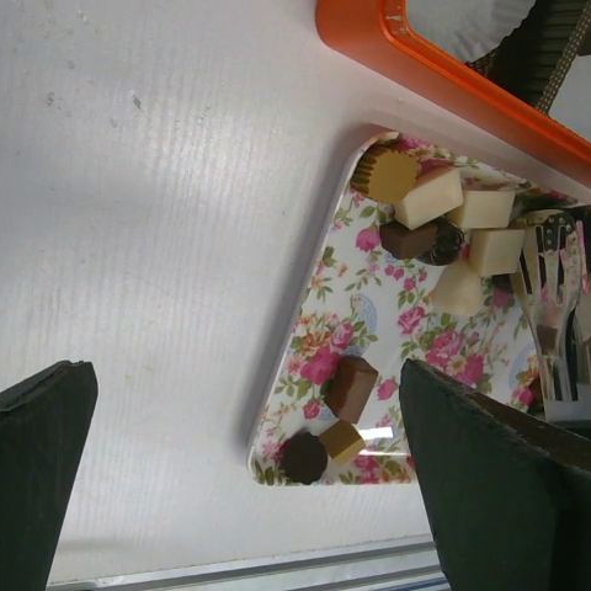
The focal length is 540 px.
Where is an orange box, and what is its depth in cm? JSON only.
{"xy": [362, 25], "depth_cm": 21.1}
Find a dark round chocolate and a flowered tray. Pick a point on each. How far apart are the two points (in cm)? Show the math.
Dark round chocolate: pixel (304, 456), depth ≈ 32.4 cm
Flowered tray: pixel (366, 314), depth ≈ 31.5 cm
Difference across the image ≈ 9.3 cm
Depth difference = 32.4 − 31.5 = 0.9 cm
Straight-line distance = √(difference across the image² + depth difference²) = √(9.3² + 0.9²) = 9.3 cm
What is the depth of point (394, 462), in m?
0.378
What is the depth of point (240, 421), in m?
0.315
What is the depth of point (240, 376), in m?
0.302
